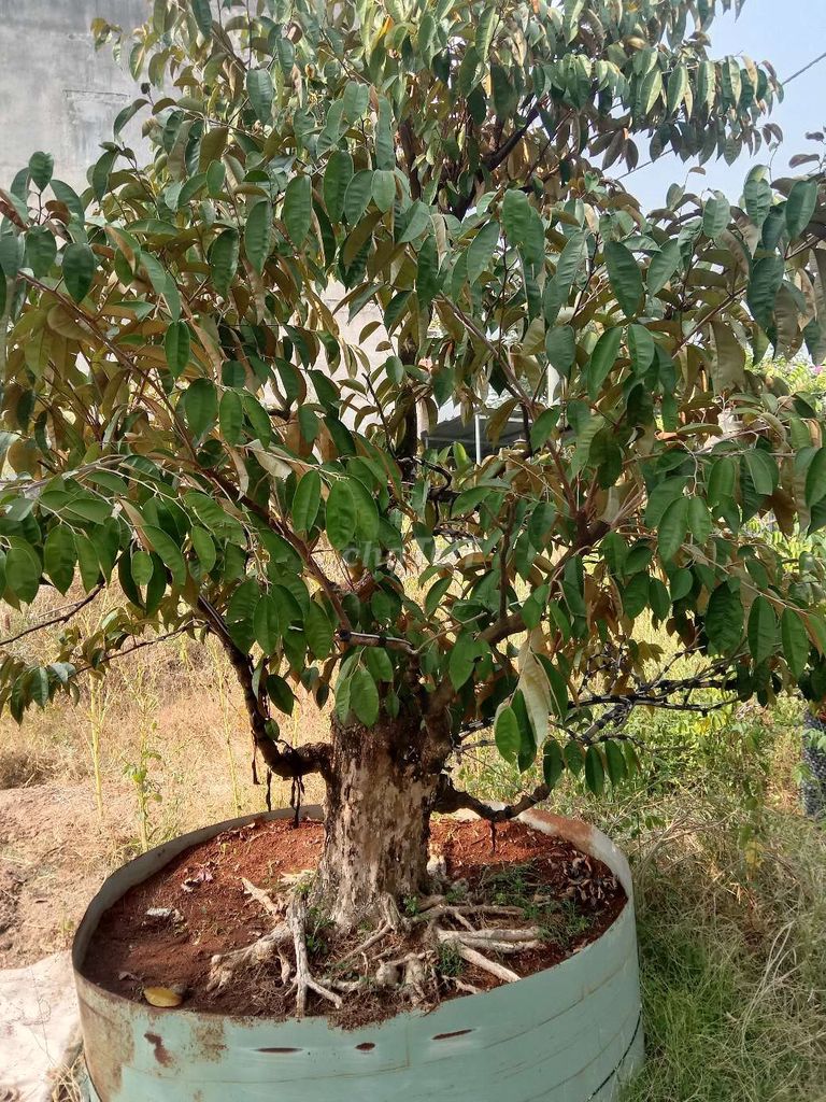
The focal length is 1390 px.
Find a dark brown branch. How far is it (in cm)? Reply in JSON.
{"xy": [260, 719], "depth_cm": 254.0}
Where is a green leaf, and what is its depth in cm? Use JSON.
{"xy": [427, 272], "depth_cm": 191.2}
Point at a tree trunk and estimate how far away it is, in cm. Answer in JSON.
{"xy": [378, 817], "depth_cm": 260.0}
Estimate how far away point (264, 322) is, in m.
2.169
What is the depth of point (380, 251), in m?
1.973
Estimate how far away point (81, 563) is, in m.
1.719
